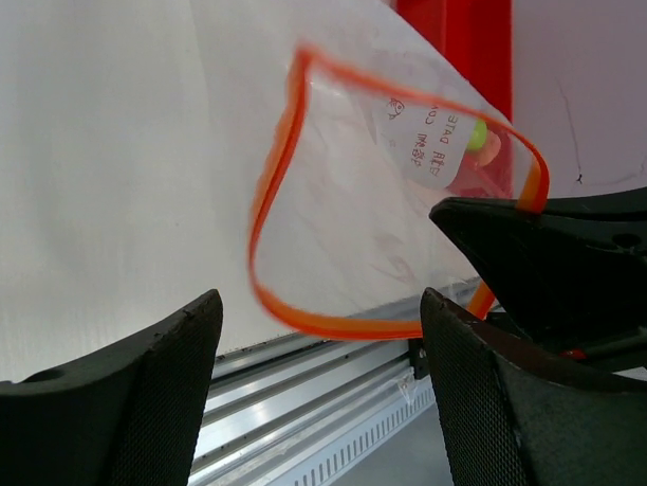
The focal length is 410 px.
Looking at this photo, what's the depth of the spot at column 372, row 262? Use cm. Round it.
49 cm.
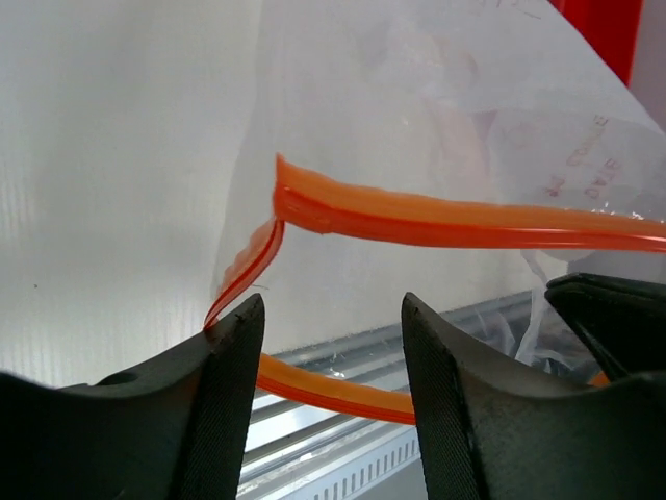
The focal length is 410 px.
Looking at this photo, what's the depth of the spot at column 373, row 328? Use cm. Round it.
37 cm.
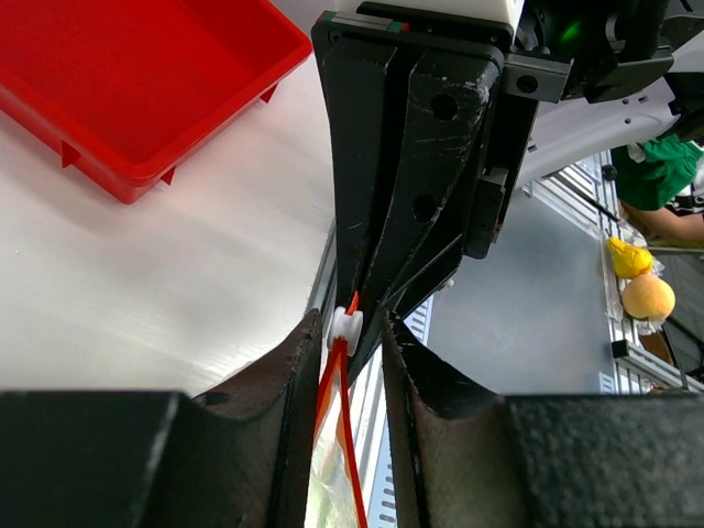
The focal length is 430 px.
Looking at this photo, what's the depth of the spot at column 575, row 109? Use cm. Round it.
41 cm.
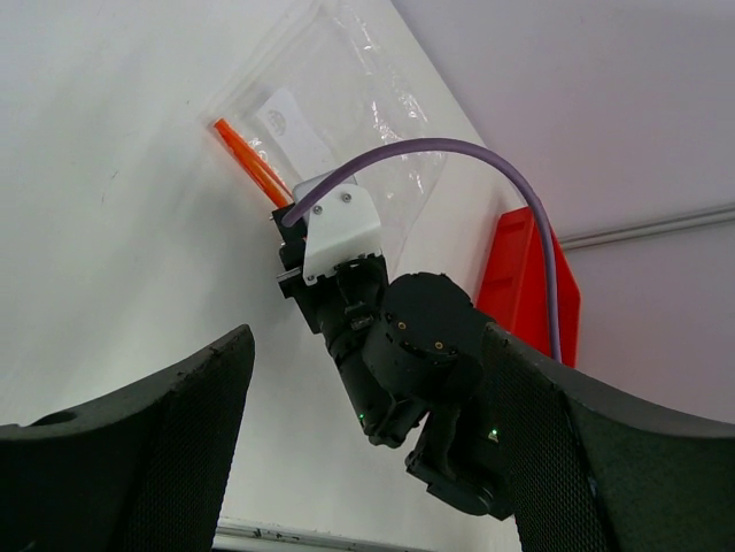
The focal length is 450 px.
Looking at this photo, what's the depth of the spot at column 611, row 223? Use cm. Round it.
105 cm.
